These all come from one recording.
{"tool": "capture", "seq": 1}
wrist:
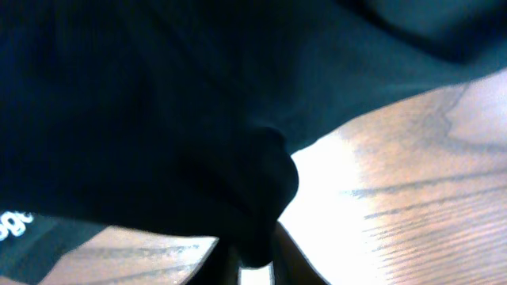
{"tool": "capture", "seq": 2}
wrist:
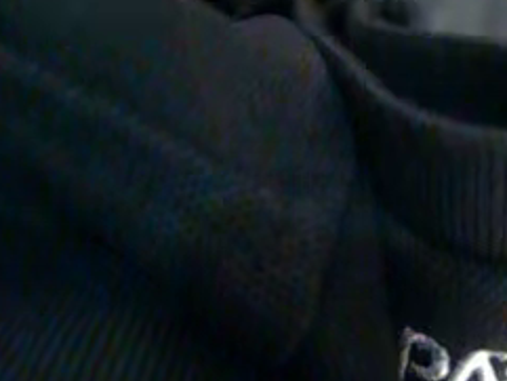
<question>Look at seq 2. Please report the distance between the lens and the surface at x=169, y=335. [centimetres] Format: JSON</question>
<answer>{"estimate_cm": 10.0}</answer>
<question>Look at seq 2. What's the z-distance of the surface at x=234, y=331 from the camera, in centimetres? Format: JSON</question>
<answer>{"estimate_cm": 9.9}</answer>
